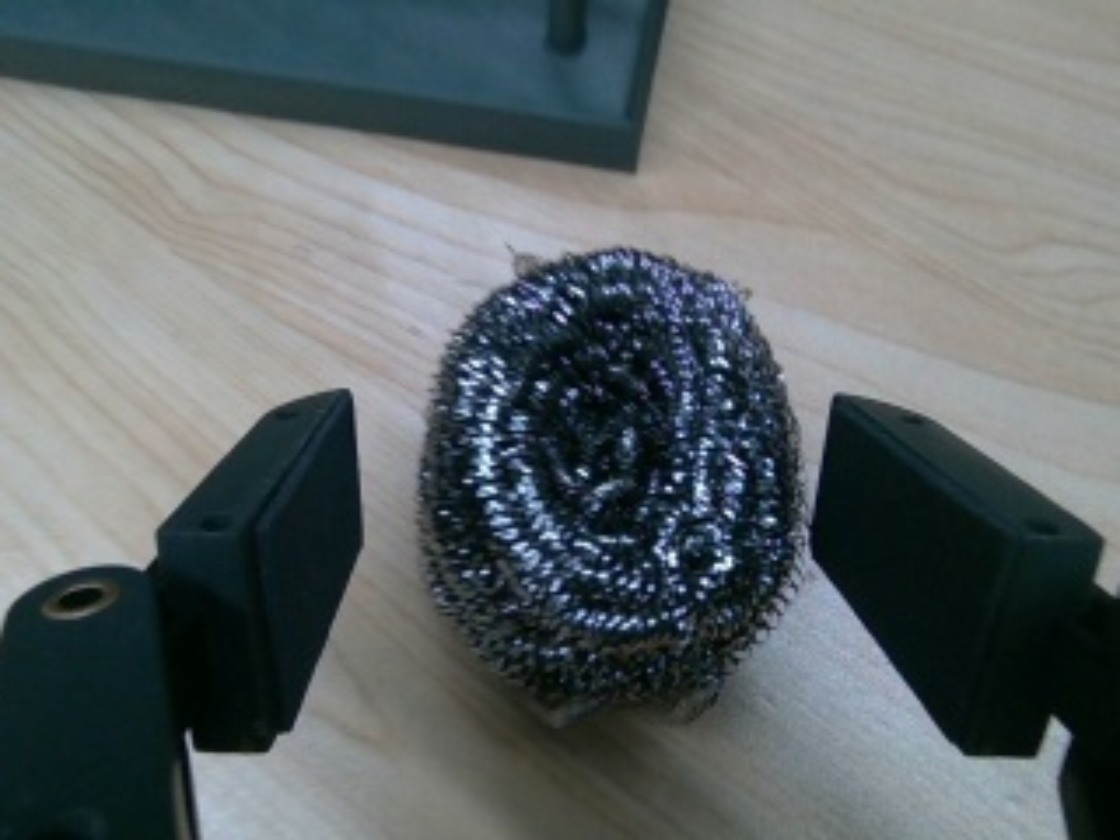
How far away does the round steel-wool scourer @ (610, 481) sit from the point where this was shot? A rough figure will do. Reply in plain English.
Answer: From where the picture was taken, the round steel-wool scourer @ (610, 481) is about 10 centimeters away.
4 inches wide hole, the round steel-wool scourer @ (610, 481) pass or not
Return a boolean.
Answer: True
